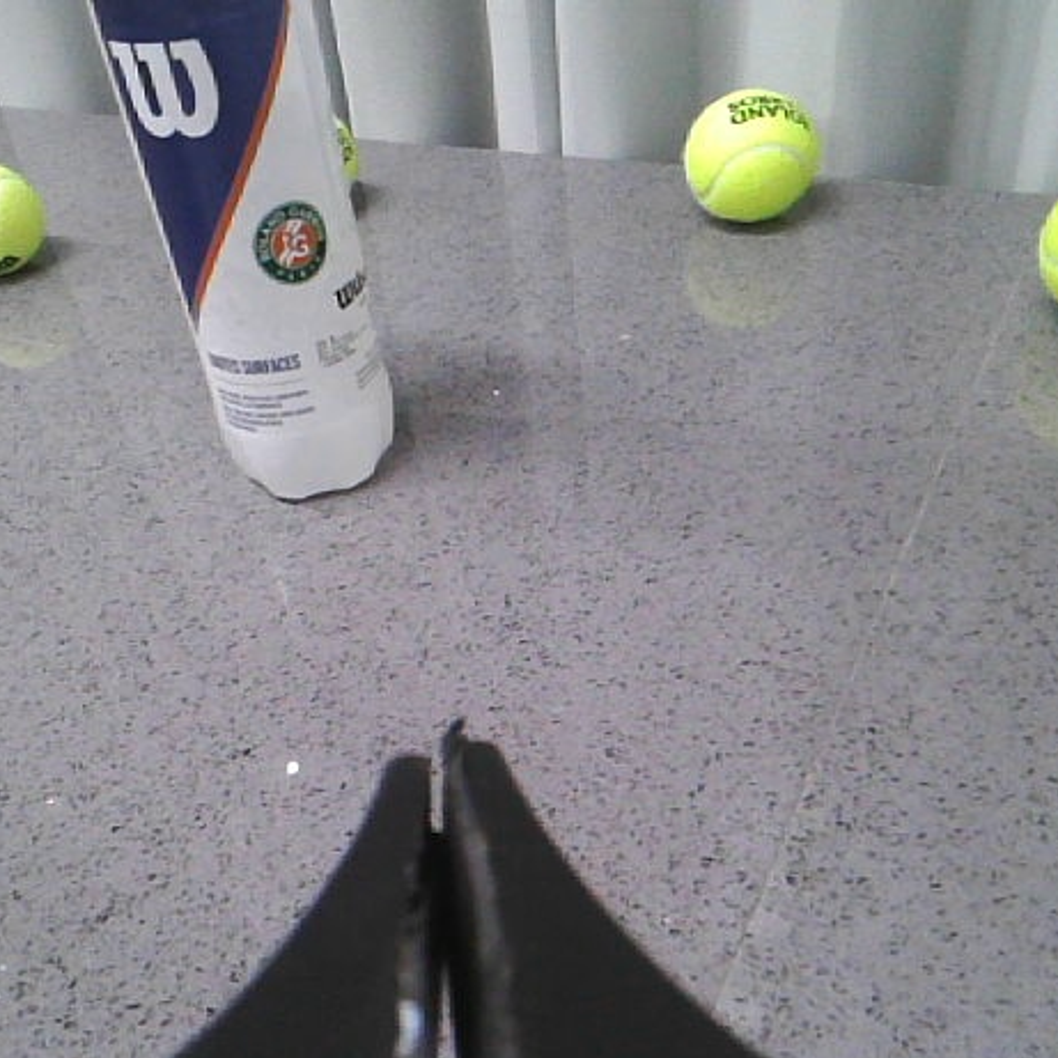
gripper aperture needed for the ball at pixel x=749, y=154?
About 0.068 meters.
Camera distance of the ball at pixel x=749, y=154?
About 0.577 meters.
